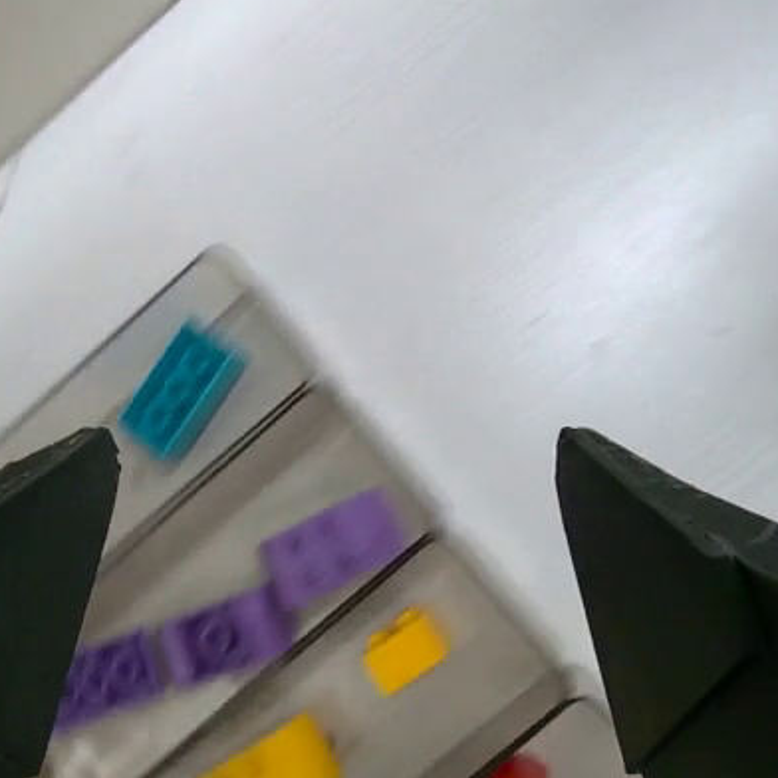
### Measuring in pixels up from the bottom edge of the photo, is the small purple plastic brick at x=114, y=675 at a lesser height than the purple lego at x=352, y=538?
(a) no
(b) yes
(b) yes

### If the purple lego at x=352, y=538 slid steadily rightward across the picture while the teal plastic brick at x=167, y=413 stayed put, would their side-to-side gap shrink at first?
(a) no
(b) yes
(a) no

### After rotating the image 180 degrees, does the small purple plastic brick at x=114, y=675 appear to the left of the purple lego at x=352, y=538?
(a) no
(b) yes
(a) no

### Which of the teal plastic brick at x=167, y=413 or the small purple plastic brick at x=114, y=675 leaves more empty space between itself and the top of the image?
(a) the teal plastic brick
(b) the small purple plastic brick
(b) the small purple plastic brick

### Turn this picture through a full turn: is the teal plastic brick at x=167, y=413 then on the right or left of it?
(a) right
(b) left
(b) left

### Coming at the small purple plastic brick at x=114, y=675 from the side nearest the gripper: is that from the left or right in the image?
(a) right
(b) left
(a) right

